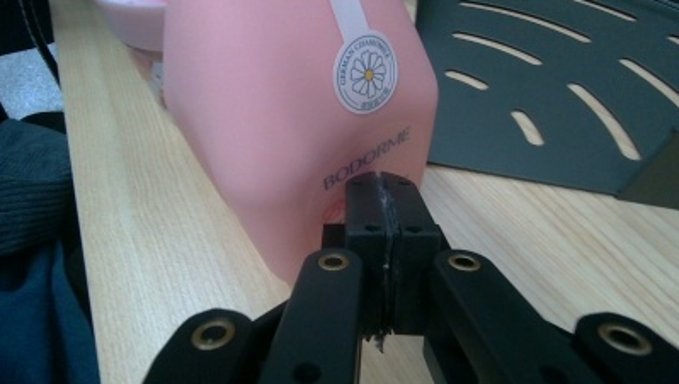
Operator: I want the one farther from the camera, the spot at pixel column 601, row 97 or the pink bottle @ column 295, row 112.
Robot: the spot at pixel column 601, row 97
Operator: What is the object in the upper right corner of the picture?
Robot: It is a dark, flat panel with rows of slanted slots cut through it.
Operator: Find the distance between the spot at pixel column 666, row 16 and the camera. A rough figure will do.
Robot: roughly 23 centimeters
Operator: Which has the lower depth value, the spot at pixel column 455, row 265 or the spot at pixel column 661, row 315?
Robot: the spot at pixel column 455, row 265
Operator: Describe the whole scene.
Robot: A black gripper with brass-coloured rivets reaches in over a light wood-grain table, in front of a large pink container with a flower label. A dark slotted panel sits to the right, and part of another pink item shows at the upper left. Dark blue fabric is visible beyond the table's left edge.
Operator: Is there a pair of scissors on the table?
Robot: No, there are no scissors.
